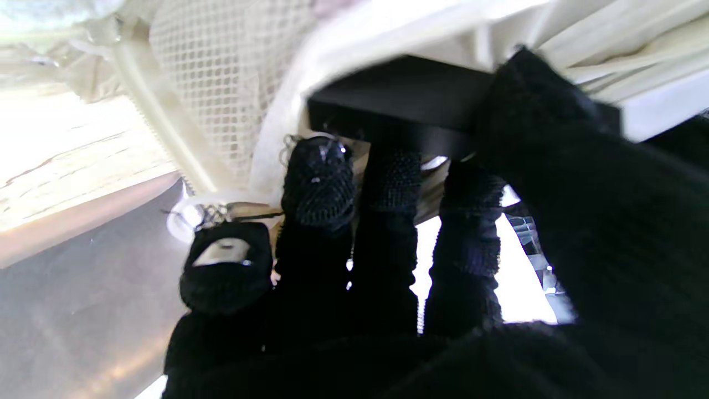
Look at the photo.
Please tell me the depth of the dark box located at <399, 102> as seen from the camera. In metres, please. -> 0.086 m
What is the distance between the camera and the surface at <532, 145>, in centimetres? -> 6.6 cm
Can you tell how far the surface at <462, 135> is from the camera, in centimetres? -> 8.9 cm
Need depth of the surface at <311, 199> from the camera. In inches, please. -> 3.3 in
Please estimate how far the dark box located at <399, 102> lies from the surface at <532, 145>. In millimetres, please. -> 37 mm
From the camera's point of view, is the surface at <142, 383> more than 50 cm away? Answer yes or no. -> No
